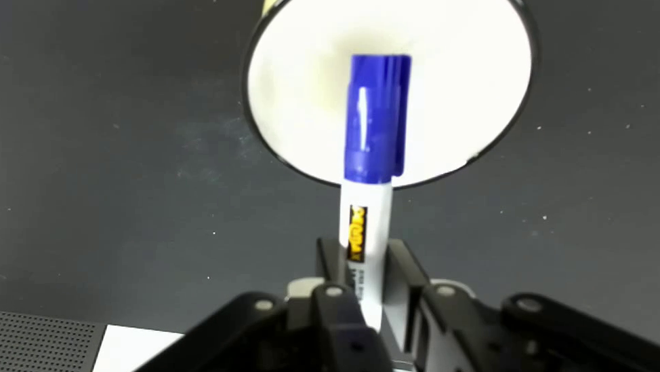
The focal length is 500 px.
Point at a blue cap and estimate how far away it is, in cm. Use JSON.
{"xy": [379, 71], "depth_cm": 13.9}
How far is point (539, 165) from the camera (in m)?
0.309
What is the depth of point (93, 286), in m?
0.480
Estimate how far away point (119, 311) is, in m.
0.517
